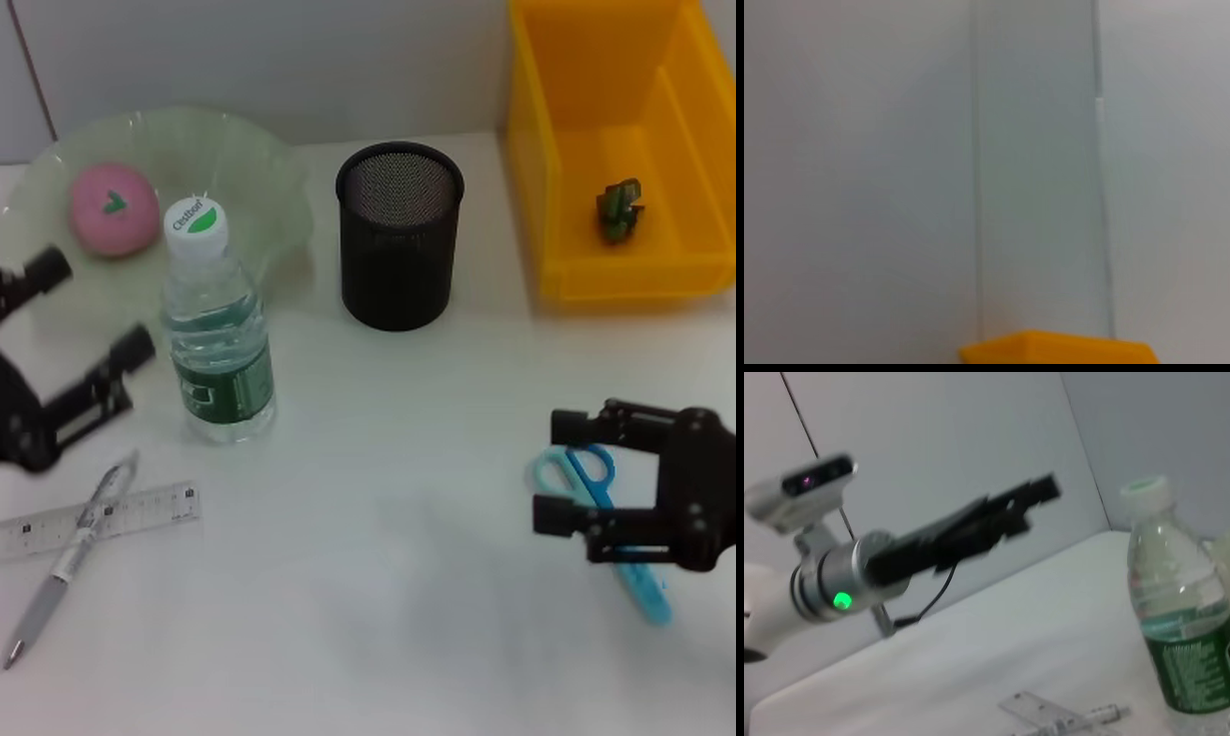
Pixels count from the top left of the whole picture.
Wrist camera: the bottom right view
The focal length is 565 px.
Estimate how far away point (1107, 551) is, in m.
0.872
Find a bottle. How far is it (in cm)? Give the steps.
Position in the image: (1190, 647)
Opposite edges: (1138, 623), (1228, 600)
Size in pixels = √((1228 − 1138)² + (623 − 600)²) = 93 px
Actual size ≈ 5.8 cm
Distance from the camera = focal length × actual size / size in pixels = 565 × 5.8 / 93 = 35.2 cm
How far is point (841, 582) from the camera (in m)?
0.472
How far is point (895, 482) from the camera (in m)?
0.836
